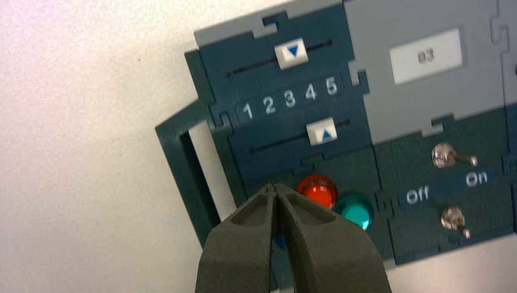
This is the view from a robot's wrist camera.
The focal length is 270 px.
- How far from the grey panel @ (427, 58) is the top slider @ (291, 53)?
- 9.9 centimeters
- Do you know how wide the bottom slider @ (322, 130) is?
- 1.9 centimeters
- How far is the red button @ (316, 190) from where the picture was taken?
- 19.2 centimeters
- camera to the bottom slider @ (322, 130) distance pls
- 18.2 centimeters
